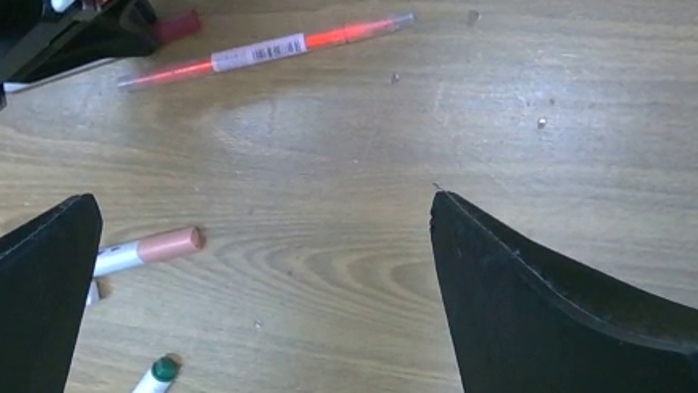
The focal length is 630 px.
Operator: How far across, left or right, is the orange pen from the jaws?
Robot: 1.1 cm right
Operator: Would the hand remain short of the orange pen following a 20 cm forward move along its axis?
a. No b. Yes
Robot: a.
